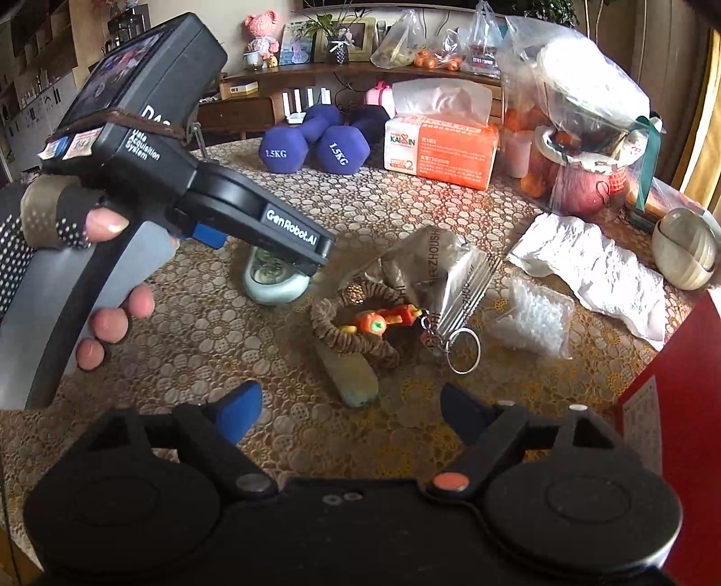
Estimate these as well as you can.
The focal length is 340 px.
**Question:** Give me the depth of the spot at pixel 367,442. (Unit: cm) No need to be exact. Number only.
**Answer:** 17

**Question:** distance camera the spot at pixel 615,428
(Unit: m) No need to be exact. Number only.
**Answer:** 0.16

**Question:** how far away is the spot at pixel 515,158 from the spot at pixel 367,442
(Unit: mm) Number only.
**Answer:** 362

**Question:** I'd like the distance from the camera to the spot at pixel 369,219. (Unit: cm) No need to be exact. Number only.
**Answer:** 32

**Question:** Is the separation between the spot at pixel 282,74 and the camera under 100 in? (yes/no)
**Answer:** yes

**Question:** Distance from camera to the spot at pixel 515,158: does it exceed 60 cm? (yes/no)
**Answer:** no

